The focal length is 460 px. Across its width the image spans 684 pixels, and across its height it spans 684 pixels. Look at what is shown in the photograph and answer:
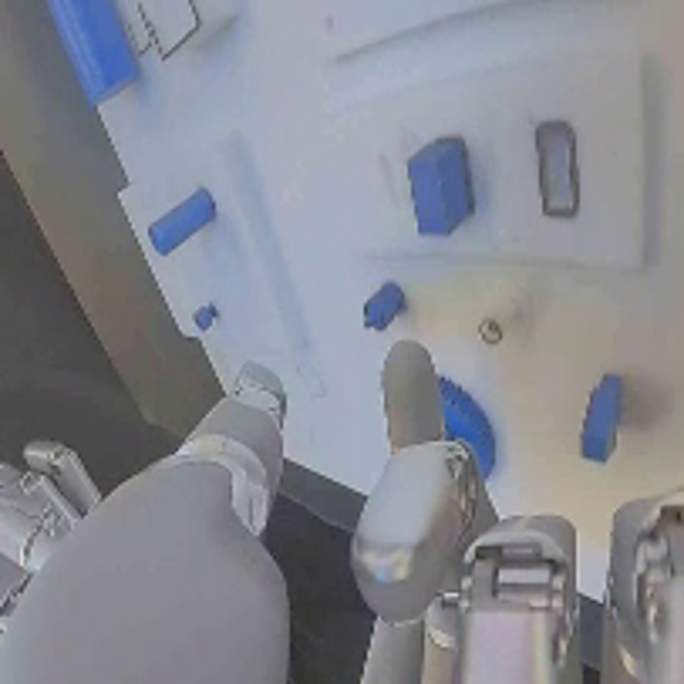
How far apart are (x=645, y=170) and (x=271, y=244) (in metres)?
0.181

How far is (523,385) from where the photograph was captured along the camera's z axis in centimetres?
18.5

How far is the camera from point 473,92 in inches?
5.33

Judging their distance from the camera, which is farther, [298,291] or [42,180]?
[42,180]

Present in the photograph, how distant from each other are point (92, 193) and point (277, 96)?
291 millimetres

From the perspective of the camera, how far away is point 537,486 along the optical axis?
206 mm

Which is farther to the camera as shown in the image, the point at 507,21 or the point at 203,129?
the point at 203,129

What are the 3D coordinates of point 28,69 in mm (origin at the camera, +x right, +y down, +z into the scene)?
(-287, -221, 361)

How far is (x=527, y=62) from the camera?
12.0 cm

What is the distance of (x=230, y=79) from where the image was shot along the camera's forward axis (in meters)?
0.208

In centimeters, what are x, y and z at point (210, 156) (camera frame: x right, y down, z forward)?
(-6.7, -7.9, 23.1)

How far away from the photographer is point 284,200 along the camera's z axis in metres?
0.228

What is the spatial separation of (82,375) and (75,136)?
34.47 inches

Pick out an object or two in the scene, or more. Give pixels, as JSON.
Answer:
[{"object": "disc", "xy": [470, 432]}]

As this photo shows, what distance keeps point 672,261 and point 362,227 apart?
121 millimetres

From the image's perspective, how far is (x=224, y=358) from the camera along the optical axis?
0.374m

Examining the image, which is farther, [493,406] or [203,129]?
[203,129]

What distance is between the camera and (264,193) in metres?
0.235
